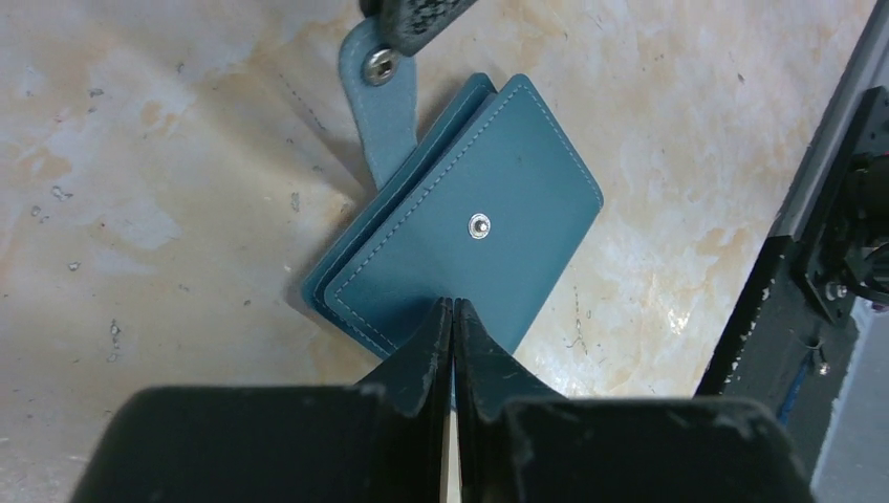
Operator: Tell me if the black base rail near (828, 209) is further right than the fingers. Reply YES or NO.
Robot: YES.
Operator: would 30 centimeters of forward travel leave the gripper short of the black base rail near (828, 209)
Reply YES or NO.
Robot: NO.
